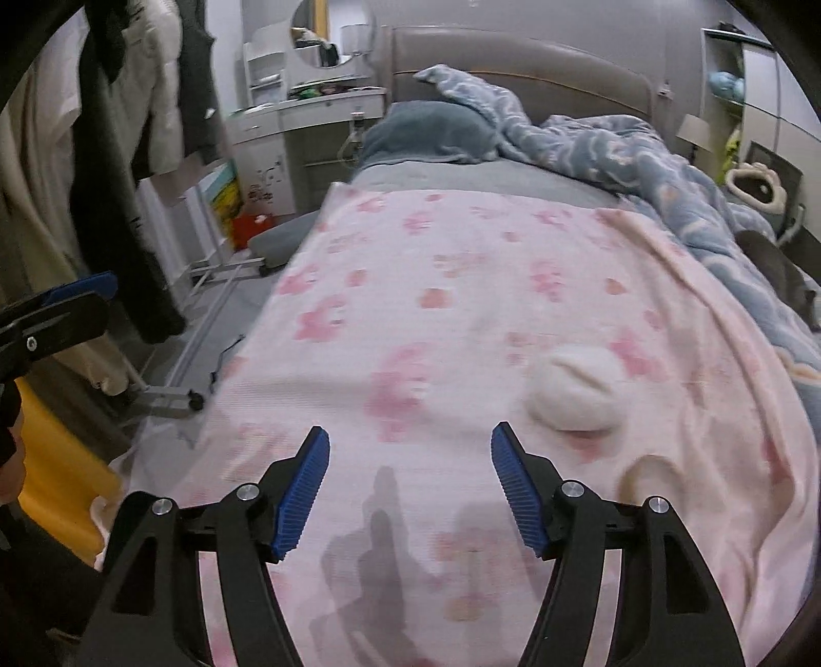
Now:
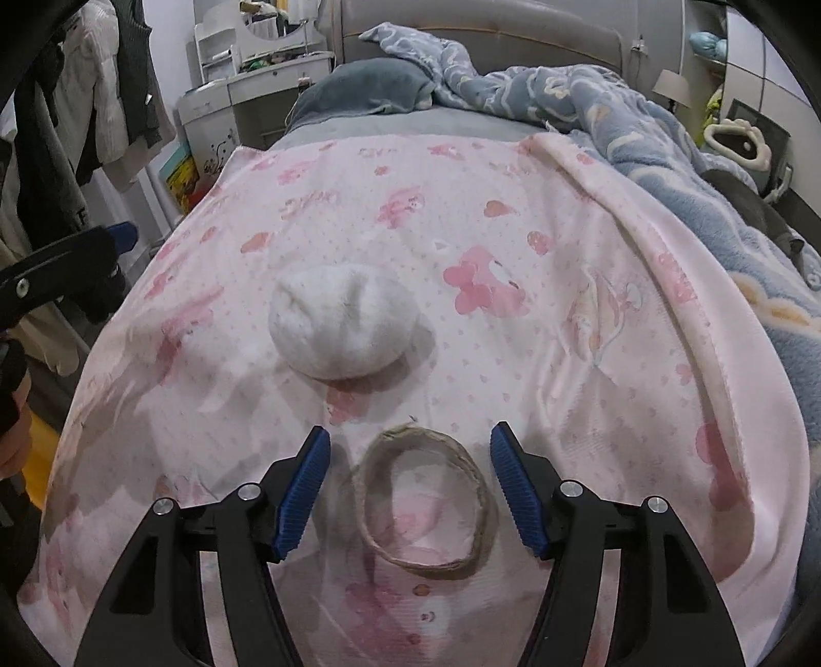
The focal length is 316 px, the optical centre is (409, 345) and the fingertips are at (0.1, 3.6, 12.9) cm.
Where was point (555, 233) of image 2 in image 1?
[665, 314]
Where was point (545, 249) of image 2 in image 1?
[658, 325]
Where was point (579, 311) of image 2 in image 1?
[701, 379]
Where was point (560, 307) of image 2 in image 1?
[680, 372]
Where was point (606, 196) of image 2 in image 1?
[705, 293]
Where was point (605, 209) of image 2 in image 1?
[703, 303]
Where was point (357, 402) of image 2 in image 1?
[597, 445]
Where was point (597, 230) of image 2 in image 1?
[702, 320]
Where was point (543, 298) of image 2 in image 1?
[668, 365]
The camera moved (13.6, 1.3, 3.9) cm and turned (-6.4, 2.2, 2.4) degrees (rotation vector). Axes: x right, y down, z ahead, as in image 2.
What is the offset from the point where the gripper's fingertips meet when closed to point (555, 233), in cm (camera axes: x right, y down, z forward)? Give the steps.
Same point in image 1: (665, 314)
Lens distortion: too large to triangulate
Estimated depth ≈ 20.1 cm
Right of the camera ≈ 10.6 cm
Down from the camera ≈ -8.2 cm
Offset = (right, down, depth) - fingertips = (10.6, -8.2, 20.1) - (0.1, 3.6, 12.9) = (10.5, -11.8, 7.2) cm
Between the fingers? no
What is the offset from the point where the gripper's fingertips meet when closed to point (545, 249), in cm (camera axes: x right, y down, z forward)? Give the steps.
Same point in image 1: (658, 325)
Lens distortion: too large to triangulate
Estimated depth ≈ 20.3 cm
Right of the camera ≈ 9.7 cm
Down from the camera ≈ -6.9 cm
Offset = (right, down, depth) - fingertips = (9.7, -6.9, 20.3) - (0.1, 3.6, 12.9) = (9.6, -10.5, 7.4) cm
Between the fingers? no
